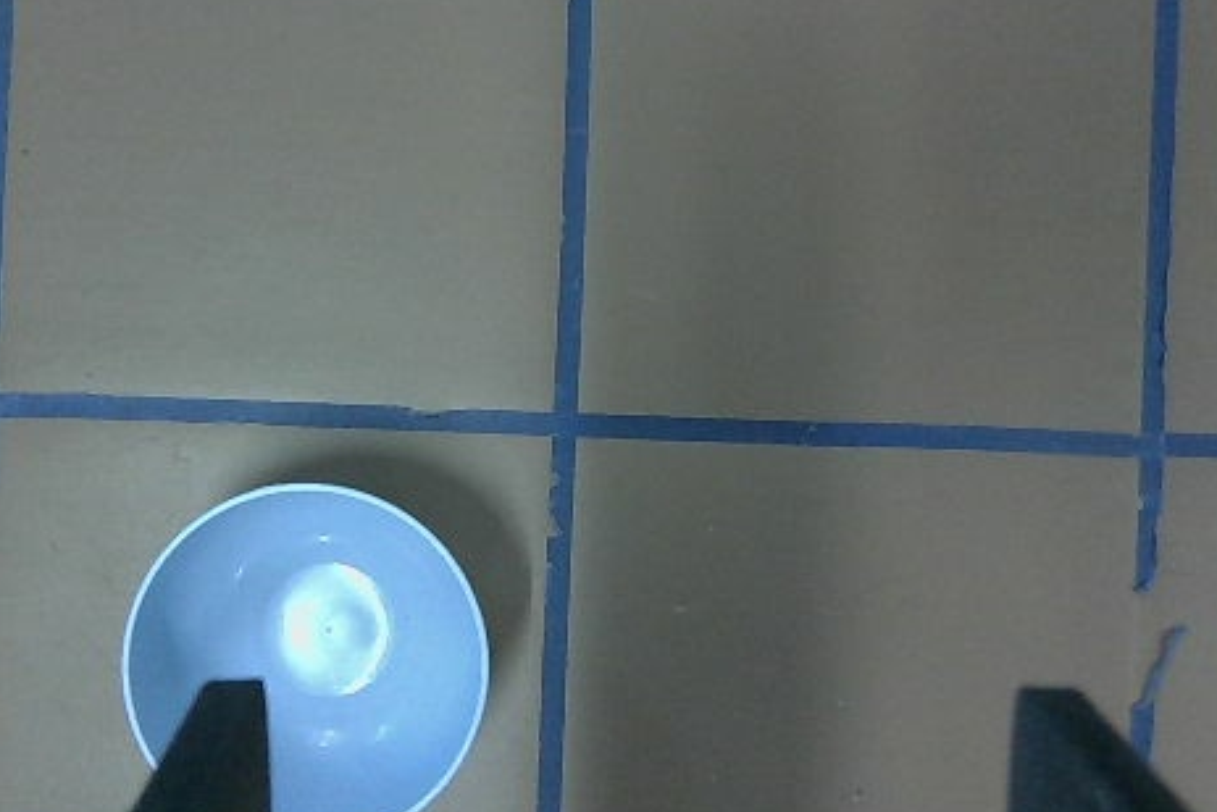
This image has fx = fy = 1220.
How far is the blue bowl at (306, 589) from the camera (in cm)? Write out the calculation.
Actual span ≈ 13.8 cm
Opposite edges: (158, 558), (462, 760)
Span in pixels = √((462 − 158)² + (760 − 558)²) = 365 px
Distance = focal length × actual span / span in pixels = 1220 × 13.8 / 365 = 46.1 cm
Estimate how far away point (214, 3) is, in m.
0.51
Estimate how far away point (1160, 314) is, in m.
0.50
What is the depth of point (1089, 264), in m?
0.50
